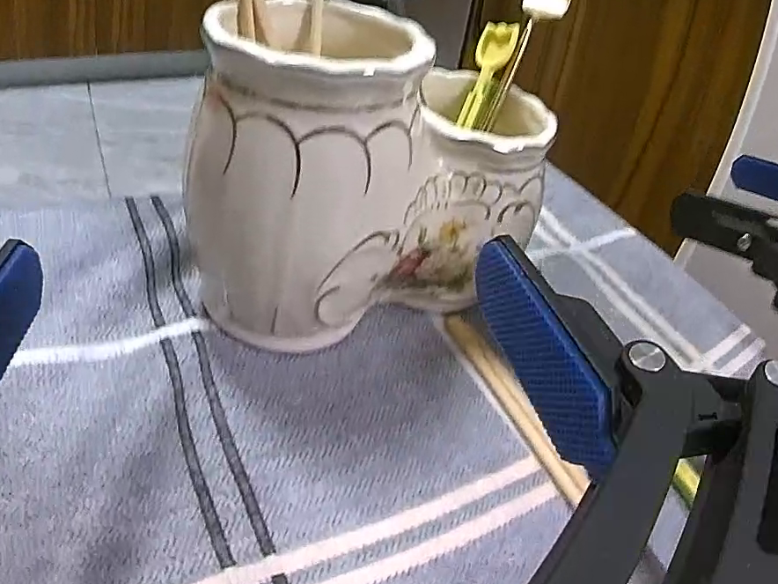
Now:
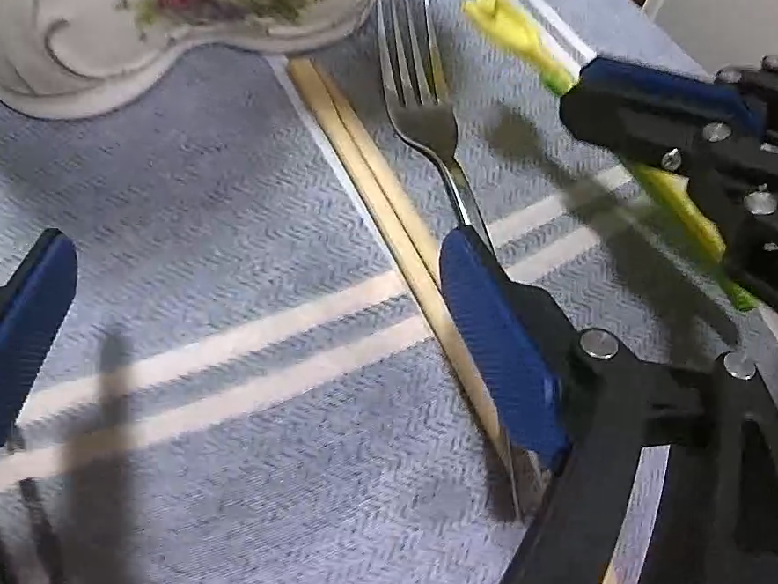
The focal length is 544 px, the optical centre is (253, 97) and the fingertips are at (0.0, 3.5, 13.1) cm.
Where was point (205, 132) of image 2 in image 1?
[396, 369]
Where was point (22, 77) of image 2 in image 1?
[275, 321]
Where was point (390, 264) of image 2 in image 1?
[529, 452]
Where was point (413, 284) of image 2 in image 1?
[545, 463]
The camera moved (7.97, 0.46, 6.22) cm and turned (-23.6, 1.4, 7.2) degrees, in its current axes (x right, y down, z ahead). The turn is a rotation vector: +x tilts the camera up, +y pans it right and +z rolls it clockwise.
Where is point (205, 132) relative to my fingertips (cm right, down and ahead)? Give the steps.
Same point in image 1: (396, 369)
Lens distortion: too large to triangulate
Depth by eye: about 17.3 cm
Right of the camera = (x - centre x) * depth / focal length = (205 - 253) * 17.3 / 544 = -1.5 cm
Down from the camera = (y - centre y) * depth / focal length = (132 - 97) * 17.3 / 544 = 1.1 cm
Offset = (right, down, depth) - fingertips = (-1.5, 1.1, 17.3) - (0.0, 3.5, 13.1) = (-1.5, -2.4, 4.2) cm
Between the fingers? no
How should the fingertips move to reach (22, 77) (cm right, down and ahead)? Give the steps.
Same point in image 1: (275, 321)
Lens distortion: too large to triangulate
Depth by eye: about 15.6 cm
Right of the camera: about -7.1 cm
Down from the camera: about -0.6 cm
Offset = (right, down, depth) - fingertips = (-7.1, -0.6, 15.6) - (0.0, 3.5, 13.1) = (-7.1, -4.1, 2.5) cm
Between the fingers? no
